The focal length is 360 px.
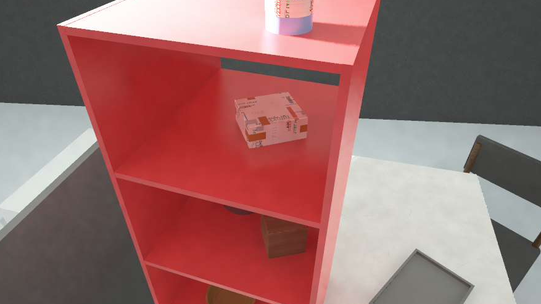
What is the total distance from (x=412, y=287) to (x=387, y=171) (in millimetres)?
460

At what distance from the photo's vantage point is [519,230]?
228.7 centimetres

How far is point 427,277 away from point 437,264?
0.162 feet

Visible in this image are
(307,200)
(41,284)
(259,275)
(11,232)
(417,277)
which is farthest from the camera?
(417,277)

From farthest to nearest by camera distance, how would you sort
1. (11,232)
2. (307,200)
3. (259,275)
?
1. (11,232)
2. (259,275)
3. (307,200)

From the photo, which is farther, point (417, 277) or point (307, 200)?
point (417, 277)

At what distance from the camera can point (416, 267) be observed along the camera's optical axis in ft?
3.162

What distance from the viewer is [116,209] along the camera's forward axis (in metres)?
0.985

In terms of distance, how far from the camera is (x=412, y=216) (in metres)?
1.112

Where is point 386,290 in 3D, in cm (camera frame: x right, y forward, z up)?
(29.1, 91.0, -34.9)

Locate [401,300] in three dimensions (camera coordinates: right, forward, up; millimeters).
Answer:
(323, 890, -365)

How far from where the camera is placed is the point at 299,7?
0.305 m

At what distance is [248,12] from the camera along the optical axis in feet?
1.212

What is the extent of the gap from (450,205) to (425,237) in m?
0.178

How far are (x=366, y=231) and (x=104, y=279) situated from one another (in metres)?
0.746

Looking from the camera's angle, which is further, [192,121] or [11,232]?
[11,232]

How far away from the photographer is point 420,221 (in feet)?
3.597

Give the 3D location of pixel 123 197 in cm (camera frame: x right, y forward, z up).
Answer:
(-19.2, 47.0, -5.9)

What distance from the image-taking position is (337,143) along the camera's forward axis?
12.34 inches

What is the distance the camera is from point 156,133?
20.02 inches

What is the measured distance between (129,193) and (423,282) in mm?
784

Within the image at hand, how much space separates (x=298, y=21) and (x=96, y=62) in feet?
0.719

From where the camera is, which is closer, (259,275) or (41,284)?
(259,275)
